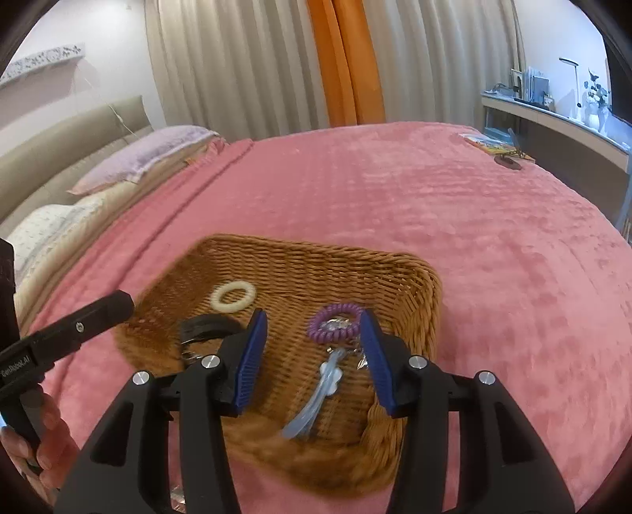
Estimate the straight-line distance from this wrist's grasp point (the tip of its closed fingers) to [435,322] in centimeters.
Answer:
8.1

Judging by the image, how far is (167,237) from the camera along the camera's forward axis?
0.466m

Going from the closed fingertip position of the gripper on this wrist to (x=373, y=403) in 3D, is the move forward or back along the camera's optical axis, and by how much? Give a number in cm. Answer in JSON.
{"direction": "forward", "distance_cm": 2.4}

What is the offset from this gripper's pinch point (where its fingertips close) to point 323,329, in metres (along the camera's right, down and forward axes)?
(0.006, 0.024, 0.069)

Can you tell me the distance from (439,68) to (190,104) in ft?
6.587

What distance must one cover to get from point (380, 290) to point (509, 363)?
0.482 ft

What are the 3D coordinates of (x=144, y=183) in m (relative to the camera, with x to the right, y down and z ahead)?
(-0.588, -0.255, 0.666)

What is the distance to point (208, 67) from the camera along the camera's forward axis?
1349 mm

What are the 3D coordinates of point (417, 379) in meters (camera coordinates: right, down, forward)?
(0.035, 0.042, 0.070)

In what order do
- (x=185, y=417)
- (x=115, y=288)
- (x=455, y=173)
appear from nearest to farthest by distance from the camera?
(x=185, y=417), (x=115, y=288), (x=455, y=173)

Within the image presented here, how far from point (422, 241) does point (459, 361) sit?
0.174 meters

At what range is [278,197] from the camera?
50.0 cm

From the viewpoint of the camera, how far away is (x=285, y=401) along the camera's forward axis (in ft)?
0.563

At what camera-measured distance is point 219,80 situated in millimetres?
1435

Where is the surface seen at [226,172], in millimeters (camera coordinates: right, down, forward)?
(-311, -298, 787)

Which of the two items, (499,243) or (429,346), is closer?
(429,346)

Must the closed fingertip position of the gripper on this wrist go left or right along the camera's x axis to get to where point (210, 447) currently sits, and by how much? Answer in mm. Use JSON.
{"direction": "left", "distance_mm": 27}

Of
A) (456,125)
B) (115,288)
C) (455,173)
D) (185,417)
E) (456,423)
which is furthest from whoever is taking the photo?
(456,125)

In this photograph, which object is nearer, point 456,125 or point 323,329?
point 323,329

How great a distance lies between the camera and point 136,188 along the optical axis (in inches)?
24.68

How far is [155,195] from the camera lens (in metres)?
0.681

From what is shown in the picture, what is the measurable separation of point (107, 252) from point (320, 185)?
0.561 m

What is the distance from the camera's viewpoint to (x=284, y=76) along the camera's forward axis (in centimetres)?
140.8

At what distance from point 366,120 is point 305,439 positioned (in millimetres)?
1889

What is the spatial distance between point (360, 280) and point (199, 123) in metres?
2.113

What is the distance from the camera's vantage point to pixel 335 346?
0.191 meters

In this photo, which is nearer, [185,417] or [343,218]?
[185,417]
